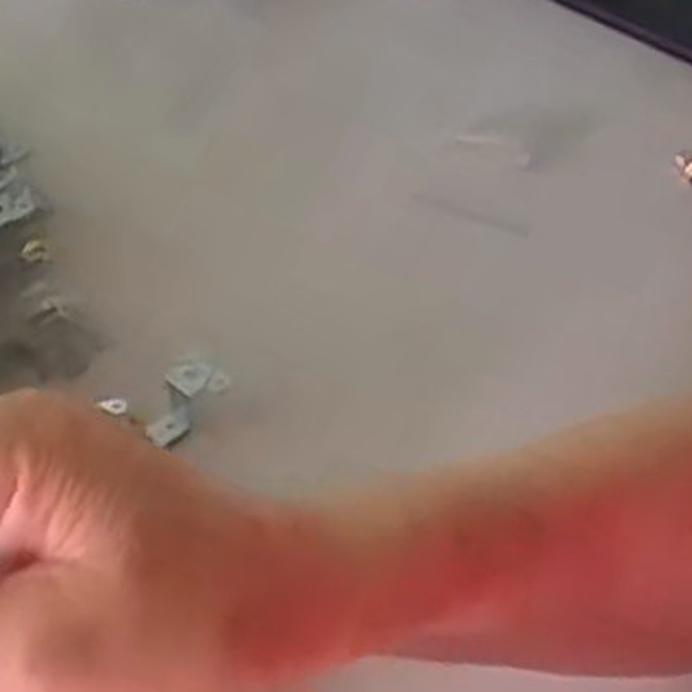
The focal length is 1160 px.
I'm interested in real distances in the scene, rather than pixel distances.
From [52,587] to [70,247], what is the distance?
0.45 meters

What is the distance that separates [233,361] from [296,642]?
43.3 cm

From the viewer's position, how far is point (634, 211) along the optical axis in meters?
0.63

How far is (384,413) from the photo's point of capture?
28.06 inches

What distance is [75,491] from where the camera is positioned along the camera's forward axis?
0.26 m

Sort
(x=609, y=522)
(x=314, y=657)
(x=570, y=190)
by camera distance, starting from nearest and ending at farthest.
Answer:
(x=314, y=657)
(x=609, y=522)
(x=570, y=190)

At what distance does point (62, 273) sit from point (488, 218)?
0.25 m

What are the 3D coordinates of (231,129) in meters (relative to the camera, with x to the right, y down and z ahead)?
(-0.062, -0.117, 0.626)

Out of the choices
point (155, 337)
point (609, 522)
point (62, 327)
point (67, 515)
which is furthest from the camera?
point (155, 337)

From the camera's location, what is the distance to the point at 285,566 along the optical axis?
27.9cm

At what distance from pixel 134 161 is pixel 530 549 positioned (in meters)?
0.39

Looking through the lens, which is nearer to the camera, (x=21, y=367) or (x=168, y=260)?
(x=21, y=367)

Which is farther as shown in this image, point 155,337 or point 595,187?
point 155,337

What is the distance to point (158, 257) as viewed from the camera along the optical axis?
67.9 cm

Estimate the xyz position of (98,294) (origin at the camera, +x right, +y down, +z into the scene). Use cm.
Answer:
(-14.5, -3.1, 69.3)

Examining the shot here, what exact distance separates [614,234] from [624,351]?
74mm

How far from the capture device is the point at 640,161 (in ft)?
2.11

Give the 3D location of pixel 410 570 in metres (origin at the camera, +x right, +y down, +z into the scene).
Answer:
(0.017, 0.058, 0.306)

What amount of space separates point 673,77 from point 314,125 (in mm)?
236

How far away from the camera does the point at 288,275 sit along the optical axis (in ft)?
2.22

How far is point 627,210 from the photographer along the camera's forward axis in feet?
2.06

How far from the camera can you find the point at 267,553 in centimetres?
27.6
